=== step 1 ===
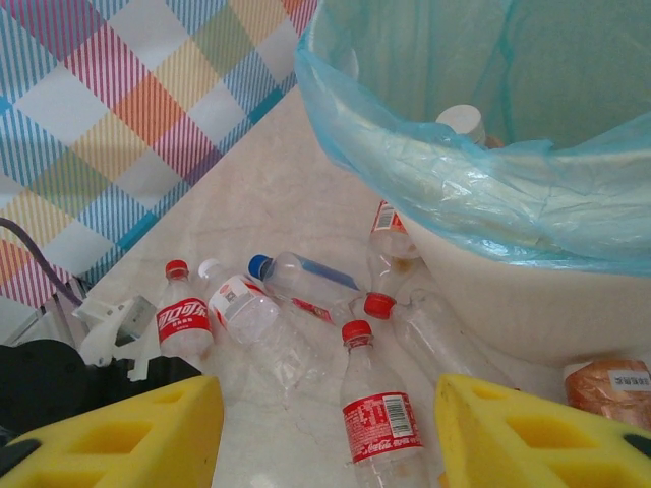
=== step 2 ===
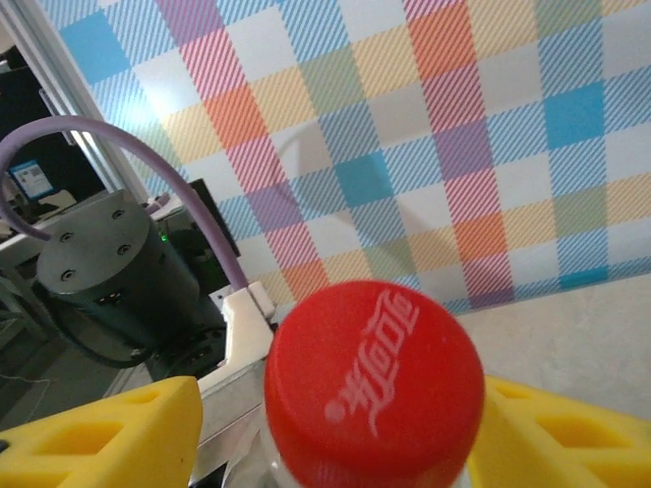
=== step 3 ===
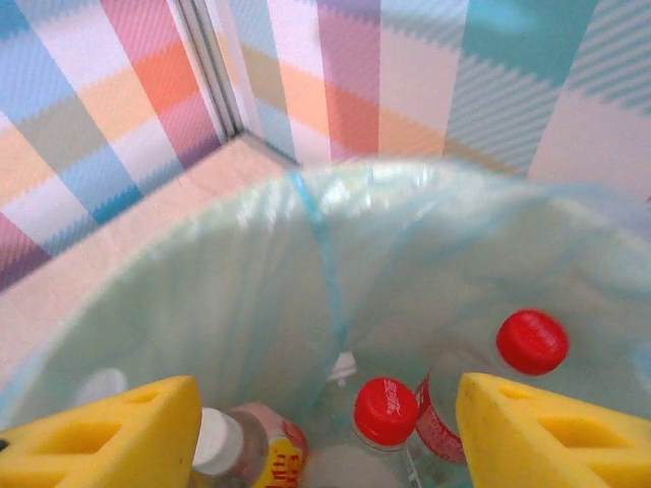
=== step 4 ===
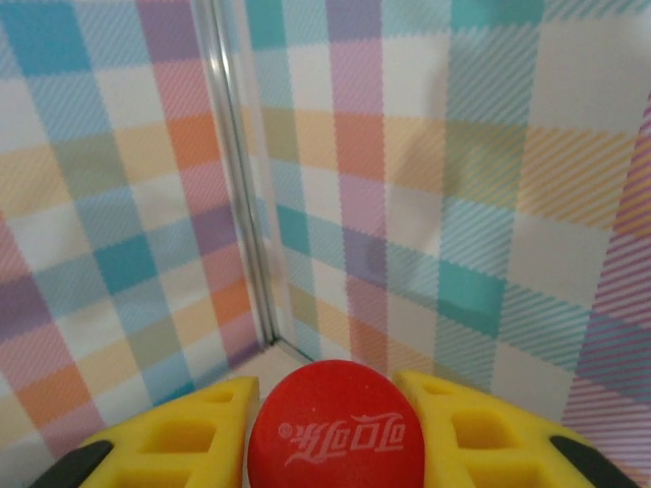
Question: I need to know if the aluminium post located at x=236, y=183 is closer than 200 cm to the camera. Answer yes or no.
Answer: yes

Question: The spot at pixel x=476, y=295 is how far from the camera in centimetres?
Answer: 49.7

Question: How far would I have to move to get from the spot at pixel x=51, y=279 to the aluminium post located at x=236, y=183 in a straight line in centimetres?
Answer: 34.8

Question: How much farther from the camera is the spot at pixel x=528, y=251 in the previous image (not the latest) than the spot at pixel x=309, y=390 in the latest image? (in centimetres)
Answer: 11.1

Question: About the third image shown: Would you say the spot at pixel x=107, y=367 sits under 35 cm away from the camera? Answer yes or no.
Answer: yes

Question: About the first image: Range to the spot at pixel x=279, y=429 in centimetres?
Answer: 42.4

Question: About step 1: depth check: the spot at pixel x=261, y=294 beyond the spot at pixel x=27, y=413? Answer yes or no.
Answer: yes

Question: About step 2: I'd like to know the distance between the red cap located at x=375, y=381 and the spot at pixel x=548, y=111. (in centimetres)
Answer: 71.7

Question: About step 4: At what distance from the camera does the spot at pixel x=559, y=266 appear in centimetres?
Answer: 40.7

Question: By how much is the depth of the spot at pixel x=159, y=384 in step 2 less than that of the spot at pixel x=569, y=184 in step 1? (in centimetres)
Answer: 3.7

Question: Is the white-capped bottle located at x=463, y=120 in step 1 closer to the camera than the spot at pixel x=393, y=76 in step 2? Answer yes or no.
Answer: yes

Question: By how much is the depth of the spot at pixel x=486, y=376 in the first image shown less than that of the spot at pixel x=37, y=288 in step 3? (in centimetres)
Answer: 22.0

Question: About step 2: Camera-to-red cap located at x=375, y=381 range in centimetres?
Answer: 5.5

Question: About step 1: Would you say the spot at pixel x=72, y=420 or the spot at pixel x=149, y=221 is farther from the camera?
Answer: spot at pixel x=149, y=221

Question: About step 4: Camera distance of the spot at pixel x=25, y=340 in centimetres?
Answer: 61.1

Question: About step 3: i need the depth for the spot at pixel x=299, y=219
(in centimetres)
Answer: 21.2

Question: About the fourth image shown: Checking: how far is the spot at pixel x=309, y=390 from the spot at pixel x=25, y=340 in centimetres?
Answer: 70.8

